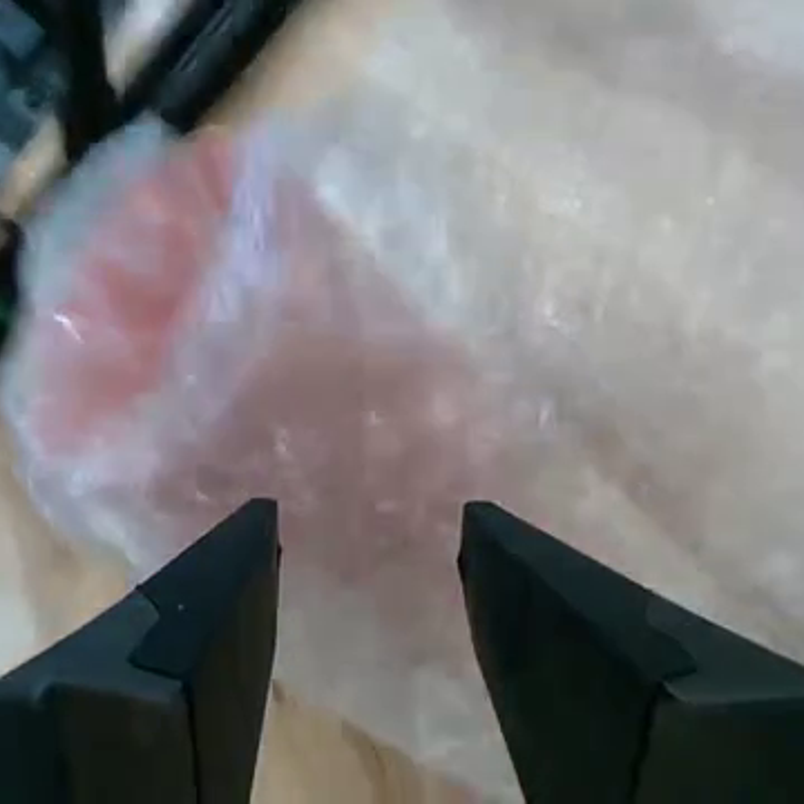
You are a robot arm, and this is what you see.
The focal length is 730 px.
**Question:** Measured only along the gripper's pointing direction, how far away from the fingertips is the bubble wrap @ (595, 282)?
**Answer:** 14.7 cm

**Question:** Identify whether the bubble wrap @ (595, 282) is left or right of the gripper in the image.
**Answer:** Right

